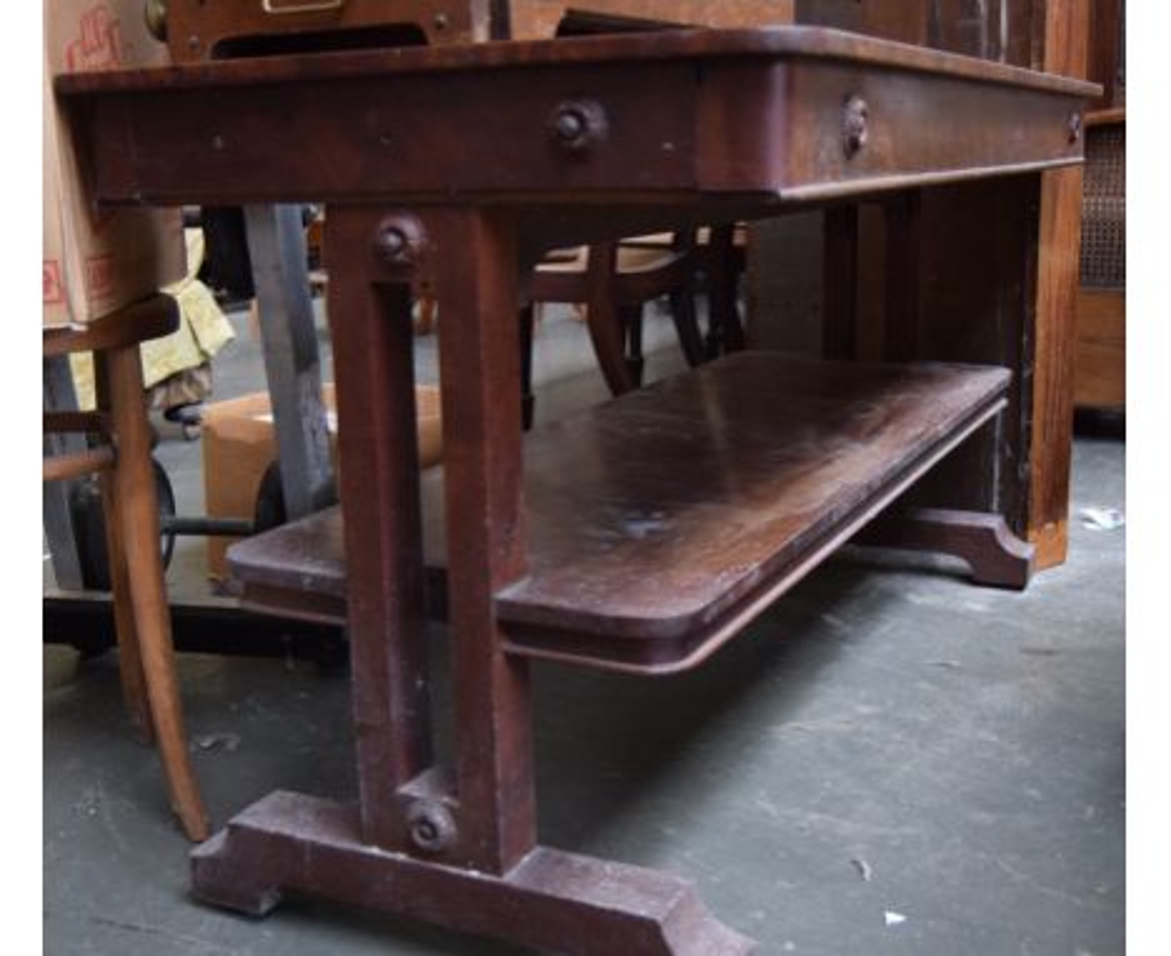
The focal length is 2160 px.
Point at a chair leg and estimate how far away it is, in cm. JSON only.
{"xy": [148, 584], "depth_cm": 207.3}
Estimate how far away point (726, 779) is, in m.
2.20
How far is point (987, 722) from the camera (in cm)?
234.4
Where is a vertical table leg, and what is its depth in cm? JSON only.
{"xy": [484, 526], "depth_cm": 175.4}
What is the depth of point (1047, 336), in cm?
285.6
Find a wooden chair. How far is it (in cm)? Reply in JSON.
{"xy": [133, 526], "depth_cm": 205.6}
